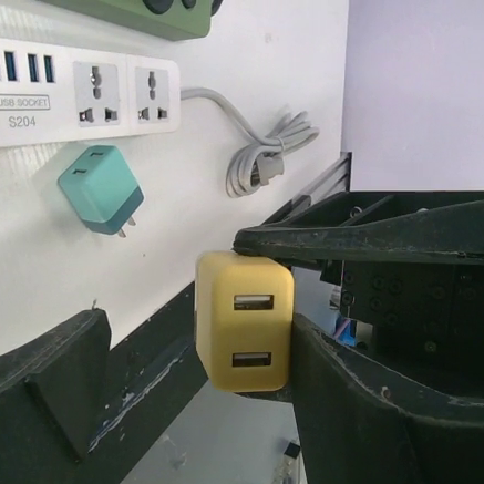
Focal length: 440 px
> Looking at the picture, what's the actual width of the teal plug at pixel <100, 187>, in inches?
1.8 inches
